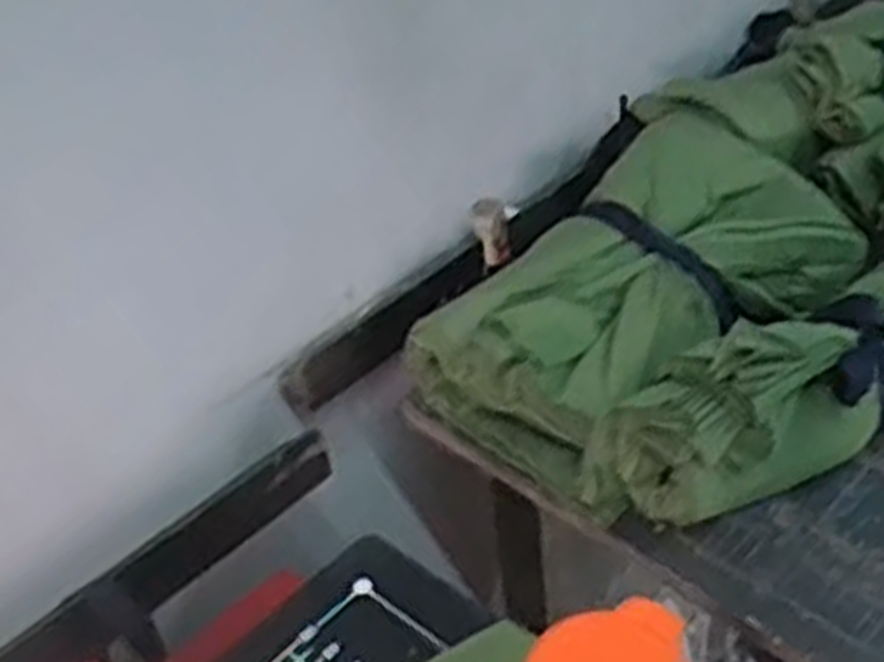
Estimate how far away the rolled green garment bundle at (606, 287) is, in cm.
87.0
